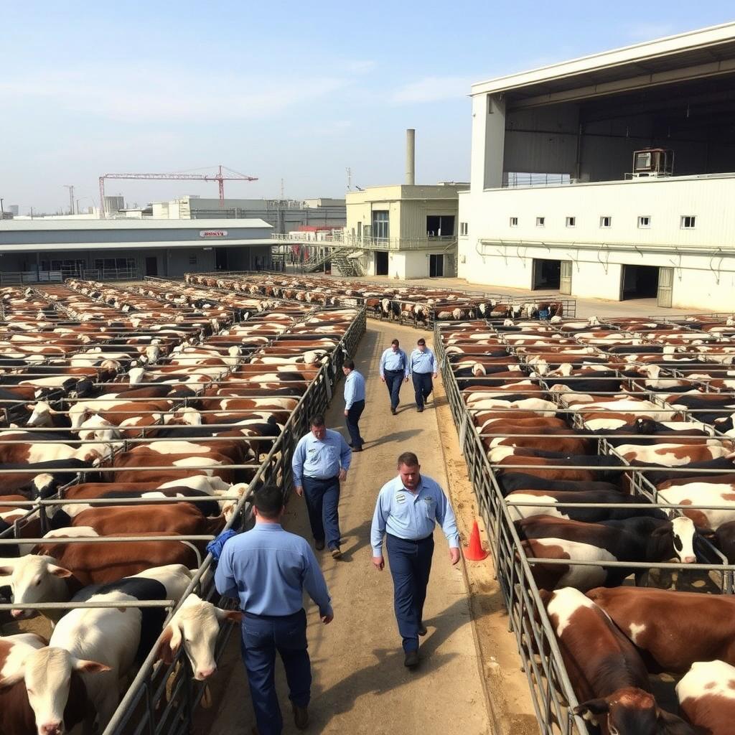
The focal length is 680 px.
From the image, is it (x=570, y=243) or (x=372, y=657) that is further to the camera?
(x=570, y=243)

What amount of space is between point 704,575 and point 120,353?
46.2 feet

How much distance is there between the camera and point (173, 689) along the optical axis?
4.71 meters

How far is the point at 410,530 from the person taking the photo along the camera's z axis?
5.54 metres

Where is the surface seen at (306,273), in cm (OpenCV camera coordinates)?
(-551, -852, 6159)

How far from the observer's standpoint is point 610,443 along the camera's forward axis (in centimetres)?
948

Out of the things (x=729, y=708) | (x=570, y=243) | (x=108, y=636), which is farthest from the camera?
(x=570, y=243)

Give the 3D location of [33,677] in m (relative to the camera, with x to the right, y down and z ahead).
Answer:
(-1.98, 1.84, 4.01)

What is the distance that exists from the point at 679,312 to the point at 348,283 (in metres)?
19.0

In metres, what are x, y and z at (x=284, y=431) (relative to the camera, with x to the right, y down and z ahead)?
(-1.08, 0.84, 8.86)

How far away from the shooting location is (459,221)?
48.6 m

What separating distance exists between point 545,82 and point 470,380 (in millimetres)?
31908

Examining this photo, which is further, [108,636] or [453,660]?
[453,660]

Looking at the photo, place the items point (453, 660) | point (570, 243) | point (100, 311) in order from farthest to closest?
point (570, 243) > point (100, 311) > point (453, 660)

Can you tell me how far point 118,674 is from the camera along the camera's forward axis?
488 cm

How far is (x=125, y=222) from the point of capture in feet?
181

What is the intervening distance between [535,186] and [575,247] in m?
6.01

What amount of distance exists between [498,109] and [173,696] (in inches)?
1716

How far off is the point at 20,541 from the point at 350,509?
4416 millimetres

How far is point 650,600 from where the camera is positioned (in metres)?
5.02

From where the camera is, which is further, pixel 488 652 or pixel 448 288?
pixel 448 288

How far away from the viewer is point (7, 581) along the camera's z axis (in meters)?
5.64

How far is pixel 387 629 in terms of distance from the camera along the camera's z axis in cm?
632
